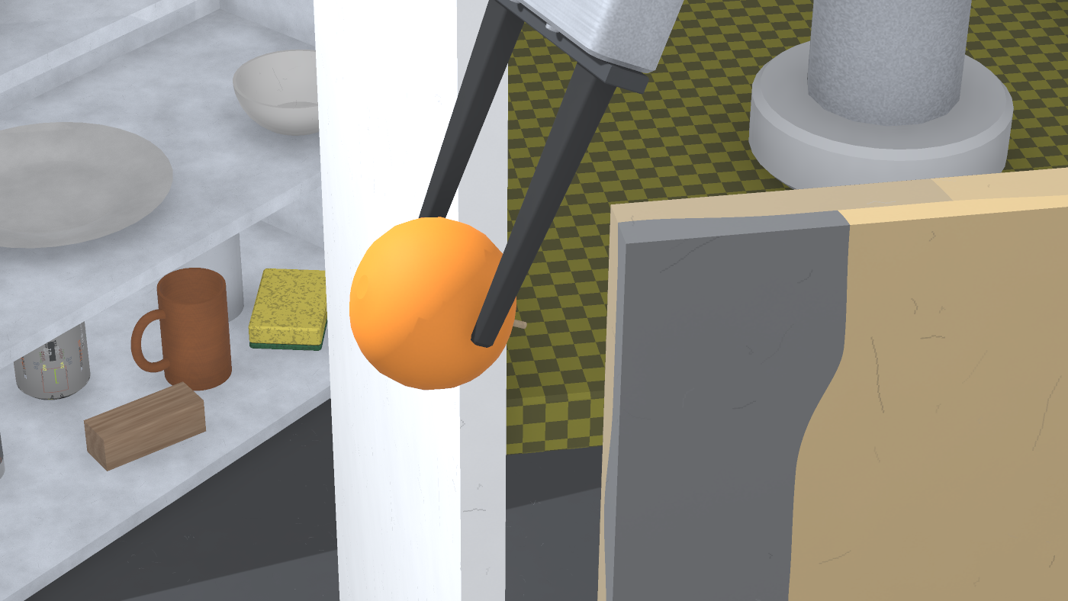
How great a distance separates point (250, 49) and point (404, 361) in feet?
5.37

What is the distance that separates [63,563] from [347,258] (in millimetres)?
678

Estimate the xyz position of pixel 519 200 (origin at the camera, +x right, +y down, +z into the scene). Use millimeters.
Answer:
(-7, -49, 1167)

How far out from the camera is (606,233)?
114.2 cm

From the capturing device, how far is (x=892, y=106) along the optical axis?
1.16 m

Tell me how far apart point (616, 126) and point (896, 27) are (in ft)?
0.55

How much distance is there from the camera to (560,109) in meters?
0.79

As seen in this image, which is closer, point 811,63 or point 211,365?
point 811,63

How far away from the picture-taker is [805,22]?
133.4 cm

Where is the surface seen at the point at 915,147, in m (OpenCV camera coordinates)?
(0.184, -0.074, 1.144)

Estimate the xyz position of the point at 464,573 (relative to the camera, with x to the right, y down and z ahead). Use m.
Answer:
(-0.031, 0.122, 1.060)

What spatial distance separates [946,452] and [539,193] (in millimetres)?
181

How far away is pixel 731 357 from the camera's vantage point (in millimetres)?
640

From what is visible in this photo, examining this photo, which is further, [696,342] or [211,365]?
[211,365]

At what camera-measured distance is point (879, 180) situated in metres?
1.15

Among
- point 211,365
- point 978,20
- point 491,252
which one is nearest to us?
point 491,252

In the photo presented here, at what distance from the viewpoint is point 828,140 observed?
1150mm

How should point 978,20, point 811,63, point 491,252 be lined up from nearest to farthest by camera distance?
point 491,252, point 811,63, point 978,20

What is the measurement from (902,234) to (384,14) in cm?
59.1

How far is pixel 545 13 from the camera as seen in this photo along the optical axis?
31.15 inches

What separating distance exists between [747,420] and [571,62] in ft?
2.16

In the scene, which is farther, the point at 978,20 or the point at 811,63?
the point at 978,20

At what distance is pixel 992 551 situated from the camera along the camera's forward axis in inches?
27.38
